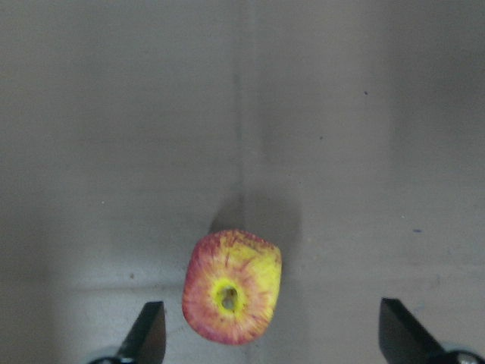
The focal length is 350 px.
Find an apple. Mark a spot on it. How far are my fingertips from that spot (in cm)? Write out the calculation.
Where the fingertips would meet: at (270, 309), depth ~ 16.0 cm
Apple: at (231, 288), depth ~ 21.0 cm
Ahead = object depth - fingertip depth = 21.0 - 16.0 = 5.0 cm
Right of the fingertips ~ -1.9 cm
Down from the fingertips ~ 0.5 cm
Total distance = sqrt(ahead**2 + right**2 + down**2) = sqrt(5.0**2 + (-1.9)**2 + 0.5**2) = 5.4 cm
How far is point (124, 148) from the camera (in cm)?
26.6
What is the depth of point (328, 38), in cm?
26.1
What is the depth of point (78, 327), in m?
0.271
